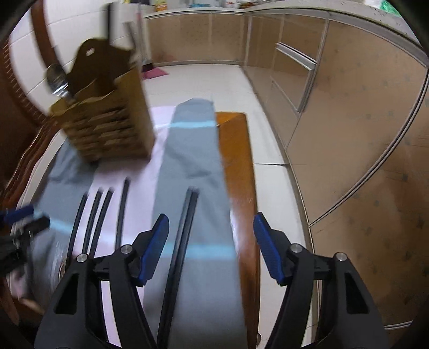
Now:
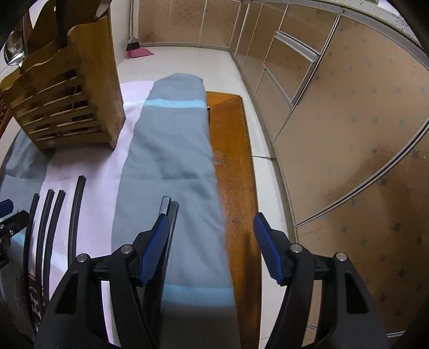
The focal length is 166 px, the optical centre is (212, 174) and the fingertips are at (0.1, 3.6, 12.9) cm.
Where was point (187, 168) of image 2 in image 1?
[204, 169]
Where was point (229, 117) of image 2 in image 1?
[235, 132]
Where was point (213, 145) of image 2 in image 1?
[222, 153]
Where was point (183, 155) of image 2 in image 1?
[201, 160]
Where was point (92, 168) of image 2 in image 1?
[135, 173]
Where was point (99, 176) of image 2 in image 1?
[141, 178]
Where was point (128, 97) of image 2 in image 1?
[157, 121]
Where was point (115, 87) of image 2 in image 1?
[148, 115]
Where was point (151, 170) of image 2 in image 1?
[179, 171]
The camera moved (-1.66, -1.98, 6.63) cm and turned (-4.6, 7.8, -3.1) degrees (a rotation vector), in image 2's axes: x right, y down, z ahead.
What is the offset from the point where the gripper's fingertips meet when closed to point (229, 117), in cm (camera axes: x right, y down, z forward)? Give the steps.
Same point in image 1: (235, 132)
Lens distortion: small
Corrected for the turn = (235, 132) rotated by (4.6, -7.8, 3.1) degrees = (215, 119)
Shift in x = 215 - 229 = -14 px
Pixels from centre = 215 - 212 = 3 px
Depth = (focal length * move right - pixels from centre * move ahead) / shift = (166 * (-1.66) - 3 * 6.63) / (-14) = (-275.56 - 19.89) / (-14) = -295.45 / (-14) = 21.1 cm
Right of the camera ≈ 2.3 cm
Down from the camera ≈ -7.5 cm
From the fingertips = (right, down, depth) - fingertips = (2.3, -7.5, 21.1) - (0.1, 3.6, 12.9) = (2.2, -11.1, 8.2) cm
If I closed now, would that point be between the fingertips? no
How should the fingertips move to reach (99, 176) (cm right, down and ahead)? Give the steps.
Same point in image 1: (141, 178)
Lens distortion: large, but it has little effect on this depth
Corrected for the turn = (141, 178) rotated by (4.6, -7.8, 3.1) degrees = (112, 160)
Shift in y = 160 - 176 = -16 px
Pixels from centre = 160 - 174 = -14 px
Depth = (focal length * move down - pixels from centre * move ahead) / shift = (166 * (-1.98) - (-14) * 6.63) / (-16) = (-328.68 - (-92.82)) / (-16) = -235.86 / (-16) = 14.7 cm
Right of the camera ≈ -12.0 cm
Down from the camera ≈ 0.2 cm
From the fingertips = (right, down, depth) - fingertips = (-12.0, 0.2, 14.7) - (0.1, 3.6, 12.9) = (-12.1, -3.4, 1.8) cm
If I closed now, would that point be between the fingertips? no
